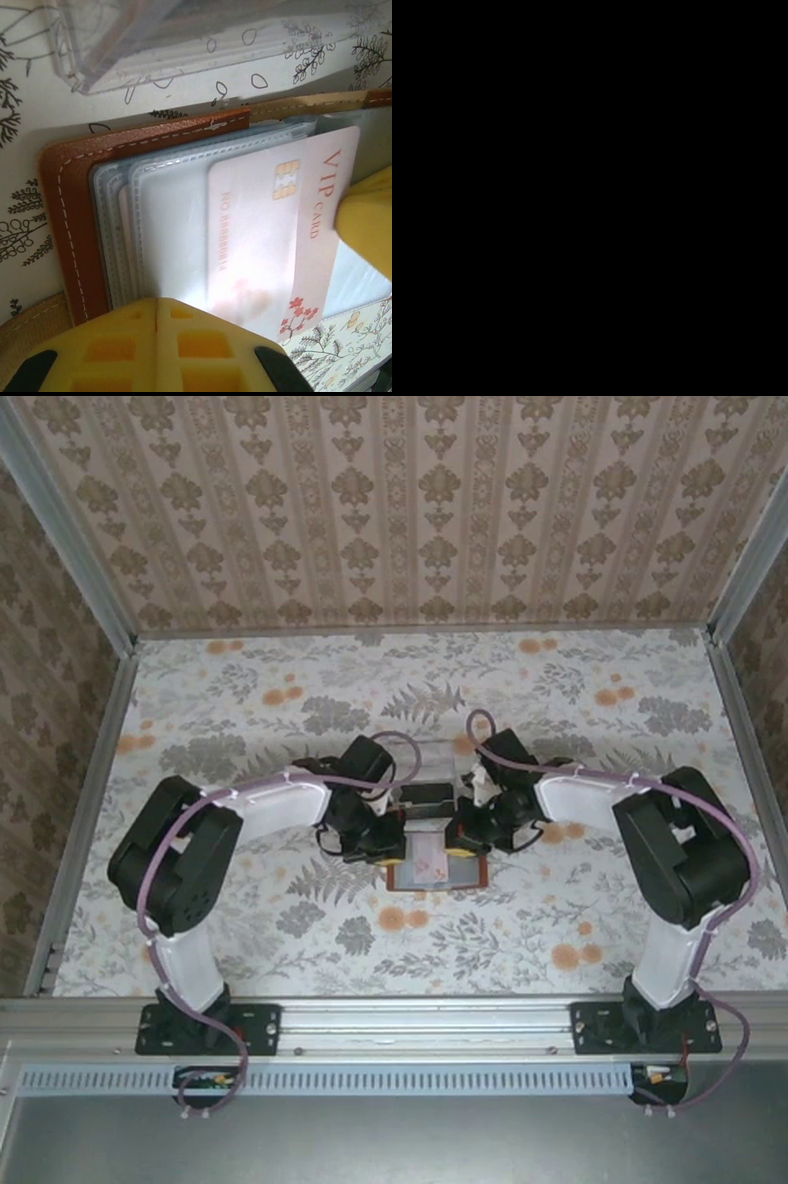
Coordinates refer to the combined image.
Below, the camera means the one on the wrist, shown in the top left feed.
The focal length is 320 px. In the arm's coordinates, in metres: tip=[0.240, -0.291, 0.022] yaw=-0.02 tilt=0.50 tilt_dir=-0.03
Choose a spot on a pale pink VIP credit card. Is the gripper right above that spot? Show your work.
Pale pink VIP credit card: at (277, 229)
Going straight down, the gripper lands at: (140, 293)
Offset right in the image ~ 0.041 m
Offset up in the image ~ 0.019 m
Image right, in the arm's axes = (cos(yaw), sin(yaw)) = (cos(-0.02), sin(-0.02)) = (1.000, -0.020)
Image up, in the arm's axes = (-sin(yaw), cos(yaw)) = (0.020, 1.000)
Move = offset right * image right + offset up * image up = 0.041 * (1.000, -0.020) + 0.019 * (0.020, 1.000) = (0.041, 0.018) m
New position = tip + move = (0.240, -0.291) + (0.041, 0.018) = (0.281, -0.273) m
Distance to move = sqrt(0.041**2 + 0.018**2) = 0.045 m
Lined up (within 0.02 m)? 0.045 >= 0.02, so no
